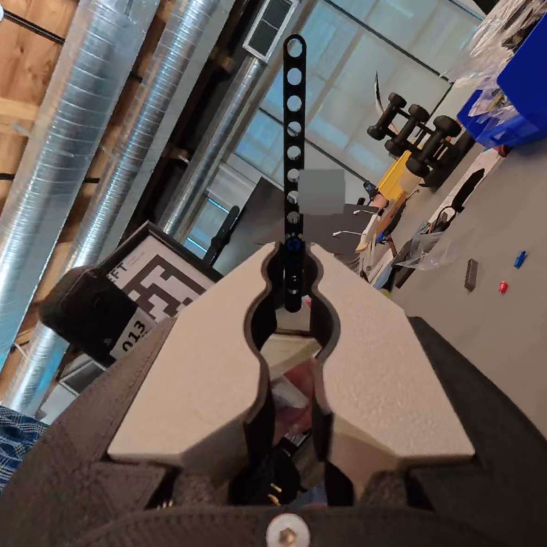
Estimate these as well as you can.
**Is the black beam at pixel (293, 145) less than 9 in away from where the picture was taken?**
yes

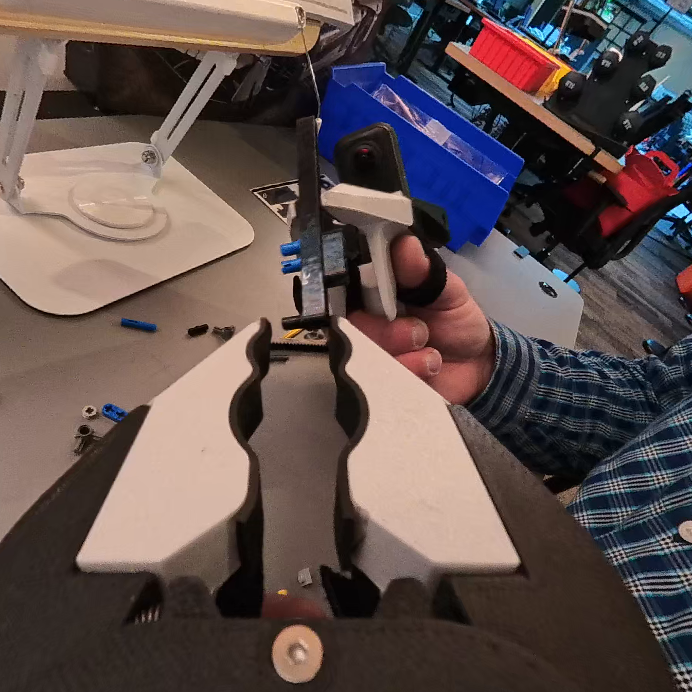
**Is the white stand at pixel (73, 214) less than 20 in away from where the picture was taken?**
yes

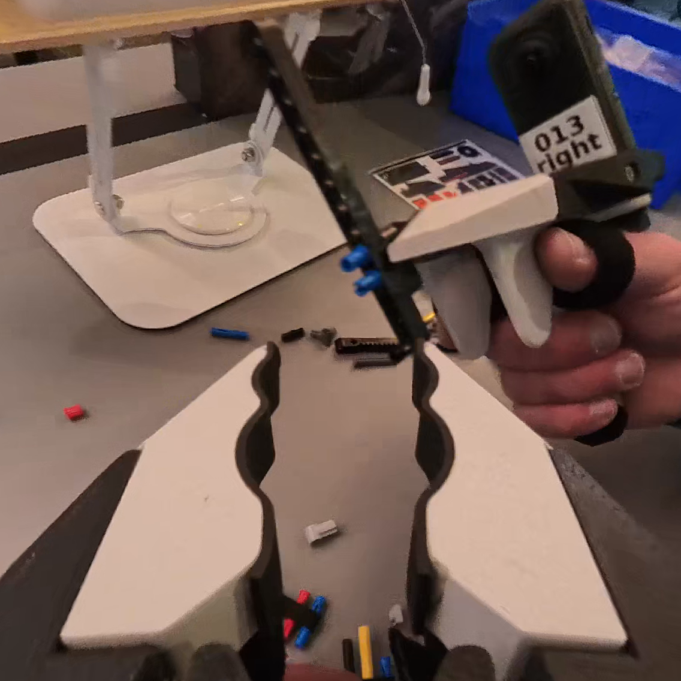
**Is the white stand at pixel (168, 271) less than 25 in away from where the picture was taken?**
yes

